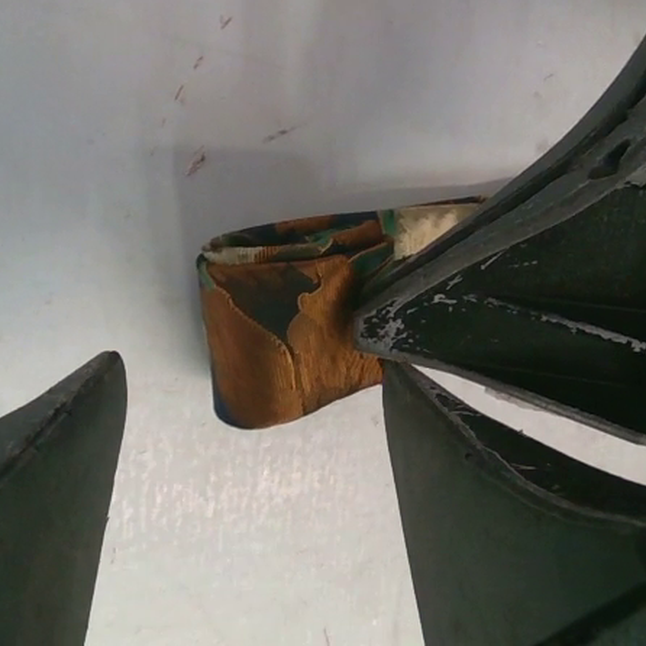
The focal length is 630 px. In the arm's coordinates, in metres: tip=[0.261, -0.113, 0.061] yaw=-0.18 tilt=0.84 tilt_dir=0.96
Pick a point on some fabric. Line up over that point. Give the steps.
Fabric: pixel (287, 270)
Where the gripper would land: (214, 353)
Gap right in the picture ≈ 0.017 m
Gap up in the picture ≈ 0.022 m
Picture right, in the arm's axes = (cos(yaw), sin(yaw)) = (cos(-0.18), sin(-0.18)) = (0.984, -0.179)
Picture up, in the arm's axes = (-sin(yaw), cos(yaw)) = (0.179, 0.984)
Move = gap right × picture right + gap up × picture up = 0.017 × (0.984, -0.179) + 0.022 × (0.179, 0.984) = (0.021, 0.019) m
New position = tip + move = (0.261, -0.113) + (0.021, 0.019) = (0.282, -0.094) m
Length of the move = √(0.021² + 0.019²) = 0.028 m
Lined up before the move (within 0.02 m)? 0.028 ≥ 0.02, so no
